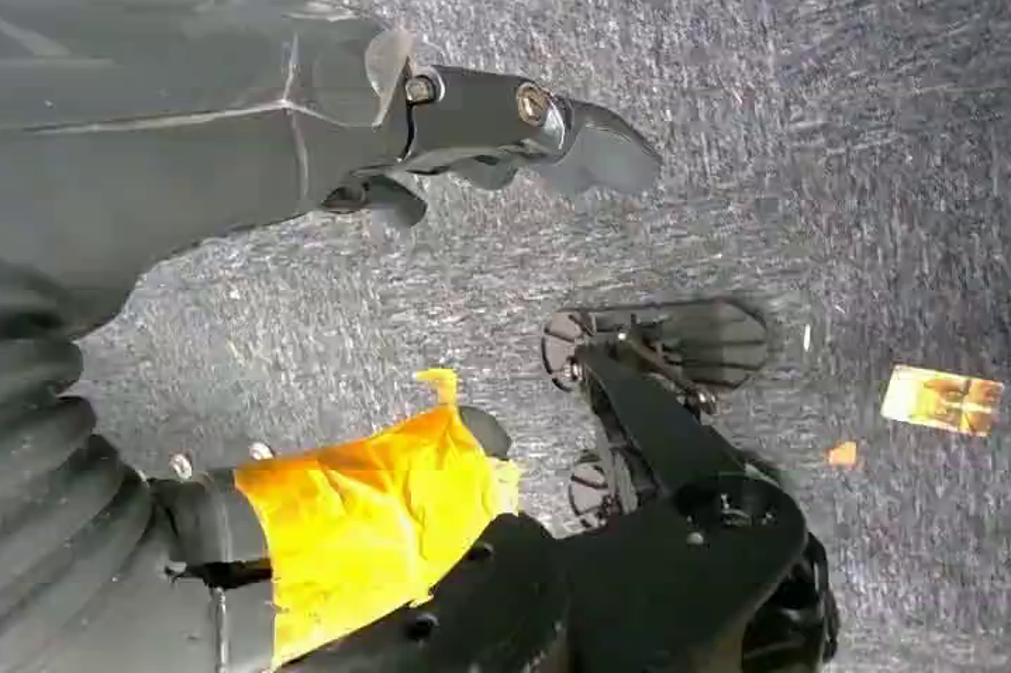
Input: Give your best guess for how wide the card at x=942, y=400 is.
Output: 2.3 in
Input: the depth at the card at x=942, y=400?
Output: 23.7 in
